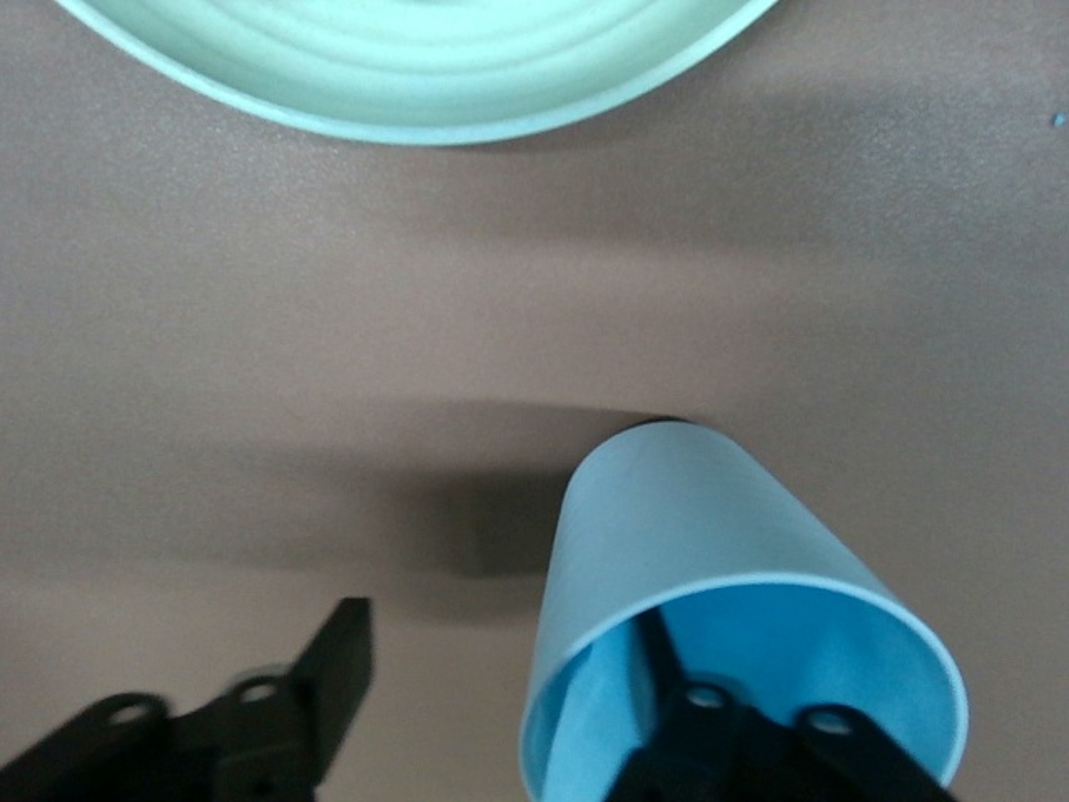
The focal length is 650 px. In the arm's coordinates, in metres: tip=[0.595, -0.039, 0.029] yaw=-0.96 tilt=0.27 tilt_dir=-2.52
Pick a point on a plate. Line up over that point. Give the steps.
Plate: pixel (376, 71)
Going straight down, the gripper lands at: (504, 571)
Offset right in the image ≈ -0.020 m
Offset up in the image ≈ 0.135 m
Image right, in the arm's axes = (cos(yaw), sin(yaw)) = (cos(-0.96), sin(-0.96)) = (0.574, -0.819)
Image up, in the arm's axes = (-sin(yaw), cos(yaw)) = (0.819, 0.574)
Move = offset right × image right + offset up × image up = -0.020 × (0.574, -0.819) + 0.135 × (0.819, 0.574) = (0.099, 0.094) m
Target = tip + move = (0.595, -0.039) + (0.099, 0.094) = (0.694, 0.055) m
Distance to move = √(0.099² + 0.094²) = 0.137 m
Lined up to begin with (within 0.02 m)? 0.137 ≥ 0.02, so no
